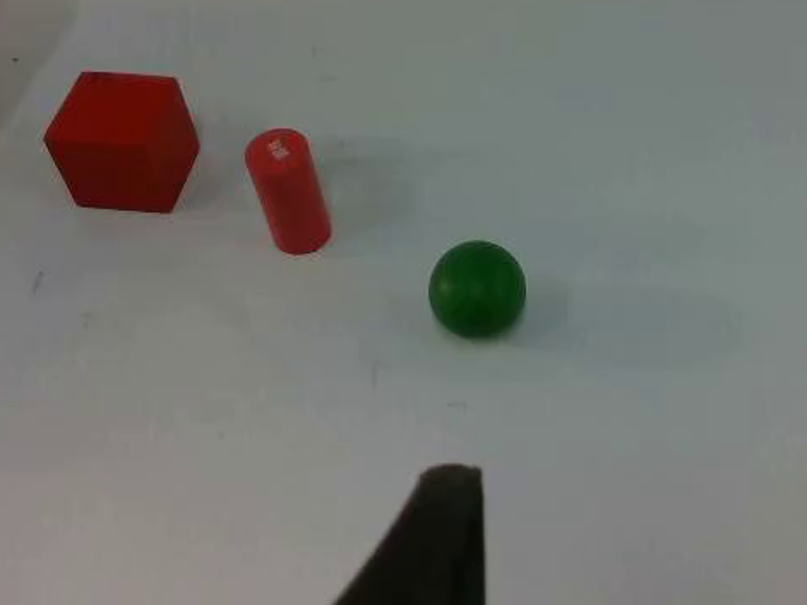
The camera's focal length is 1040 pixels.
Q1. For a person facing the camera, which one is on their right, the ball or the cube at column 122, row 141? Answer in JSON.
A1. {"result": "the cube"}

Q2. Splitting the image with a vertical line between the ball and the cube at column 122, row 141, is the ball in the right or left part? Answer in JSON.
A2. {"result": "right"}

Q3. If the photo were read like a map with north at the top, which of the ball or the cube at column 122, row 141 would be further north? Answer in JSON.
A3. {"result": "the cube"}

